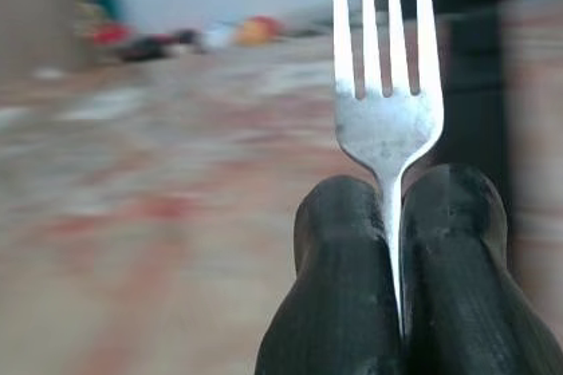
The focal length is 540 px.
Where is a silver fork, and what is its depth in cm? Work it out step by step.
Pixel: (385, 133)
Edge pixels: (338, 137), (439, 135)
Span in pixels = sqrt((439 - 338)^2 + (137 - 135)^2) = 101 px
Actual span ≈ 2.1 cm
Distance = focal length * actual span / span in pixels = 540 * 2.1 / 101 = 11.2 cm
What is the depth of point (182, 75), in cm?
84.9
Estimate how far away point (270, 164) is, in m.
0.41
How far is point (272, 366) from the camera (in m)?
0.06
